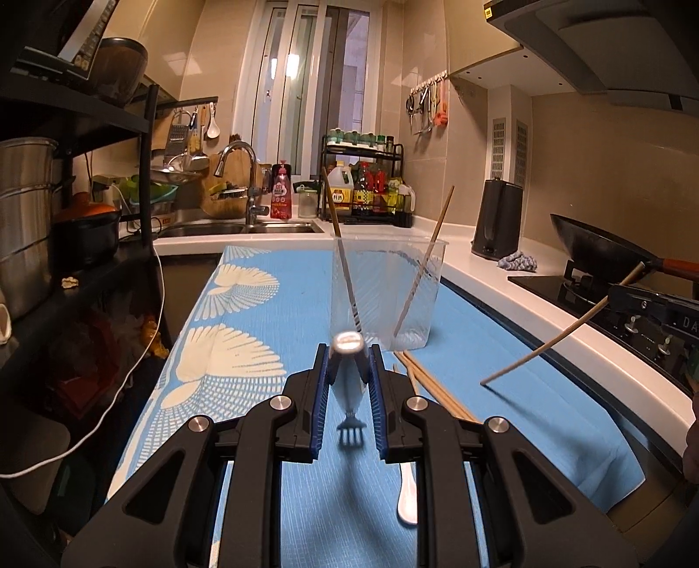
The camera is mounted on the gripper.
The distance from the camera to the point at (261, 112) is 117cm.
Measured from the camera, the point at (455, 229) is 103cm away.
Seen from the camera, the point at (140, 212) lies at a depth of 58cm.
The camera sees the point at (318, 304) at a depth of 48cm.
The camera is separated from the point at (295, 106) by 121cm.
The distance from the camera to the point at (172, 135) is 96cm.
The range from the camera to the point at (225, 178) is 103cm.
